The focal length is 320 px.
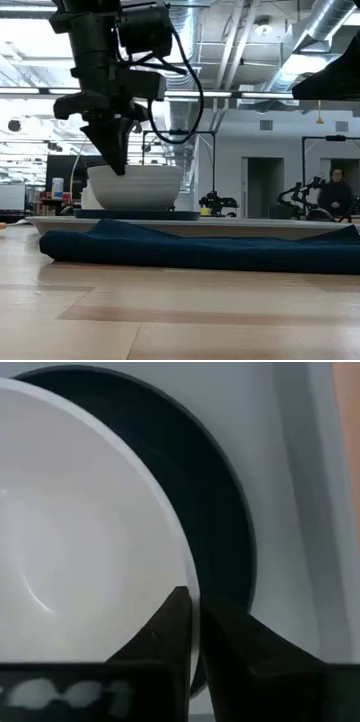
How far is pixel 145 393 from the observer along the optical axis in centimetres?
16.2

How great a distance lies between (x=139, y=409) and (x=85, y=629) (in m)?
0.113

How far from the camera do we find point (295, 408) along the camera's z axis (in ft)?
0.540

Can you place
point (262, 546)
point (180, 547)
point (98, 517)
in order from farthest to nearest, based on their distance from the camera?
point (262, 546) > point (98, 517) > point (180, 547)

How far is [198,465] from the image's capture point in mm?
167

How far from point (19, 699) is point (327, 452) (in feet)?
0.510

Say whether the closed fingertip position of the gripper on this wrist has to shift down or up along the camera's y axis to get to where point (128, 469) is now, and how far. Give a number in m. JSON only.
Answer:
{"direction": "up", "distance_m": 0.044}

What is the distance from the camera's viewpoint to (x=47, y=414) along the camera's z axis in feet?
0.330

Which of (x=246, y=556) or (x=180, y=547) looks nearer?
(x=180, y=547)

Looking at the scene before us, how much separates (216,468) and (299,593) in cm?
8.3

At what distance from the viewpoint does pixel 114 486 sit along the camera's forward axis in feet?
0.397

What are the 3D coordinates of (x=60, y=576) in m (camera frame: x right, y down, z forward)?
(-0.055, 0.016, 0.148)

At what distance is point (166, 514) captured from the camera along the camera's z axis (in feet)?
0.329

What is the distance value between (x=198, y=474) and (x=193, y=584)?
8.3cm

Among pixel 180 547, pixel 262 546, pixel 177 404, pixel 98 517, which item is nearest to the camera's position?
pixel 180 547

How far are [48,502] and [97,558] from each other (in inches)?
1.26

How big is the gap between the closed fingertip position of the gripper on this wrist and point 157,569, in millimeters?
23

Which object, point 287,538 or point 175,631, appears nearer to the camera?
point 175,631

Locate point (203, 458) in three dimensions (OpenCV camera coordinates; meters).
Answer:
(0.012, -0.042, 0.165)

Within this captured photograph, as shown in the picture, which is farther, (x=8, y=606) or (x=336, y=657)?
(x=336, y=657)

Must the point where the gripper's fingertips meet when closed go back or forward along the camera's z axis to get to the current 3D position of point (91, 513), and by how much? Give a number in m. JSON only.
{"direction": "forward", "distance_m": 0.026}

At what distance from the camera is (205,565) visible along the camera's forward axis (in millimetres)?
178

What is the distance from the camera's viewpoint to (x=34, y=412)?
4.01 inches

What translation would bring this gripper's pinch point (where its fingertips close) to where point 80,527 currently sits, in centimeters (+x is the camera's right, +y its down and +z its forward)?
(-4.9, -2.7, 3.0)

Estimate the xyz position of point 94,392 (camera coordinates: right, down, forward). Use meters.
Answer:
(-0.045, -0.079, 0.170)

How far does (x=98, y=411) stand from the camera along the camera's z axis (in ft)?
0.574
